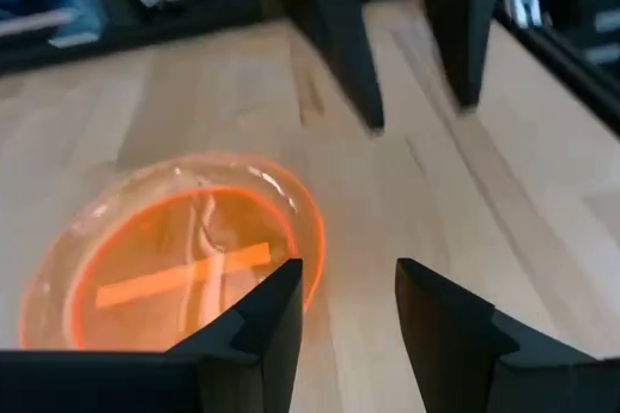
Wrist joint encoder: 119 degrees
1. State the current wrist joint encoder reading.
119 degrees
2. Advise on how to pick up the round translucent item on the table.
Grip it gently by its raised rim and keep it level as you lift.
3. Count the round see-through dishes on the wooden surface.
One dish
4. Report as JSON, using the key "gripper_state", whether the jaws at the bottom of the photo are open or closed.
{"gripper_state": "open"}
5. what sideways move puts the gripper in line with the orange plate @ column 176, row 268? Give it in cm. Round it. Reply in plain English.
For the orange plate @ column 176, row 268: 8 centimeters to the left.
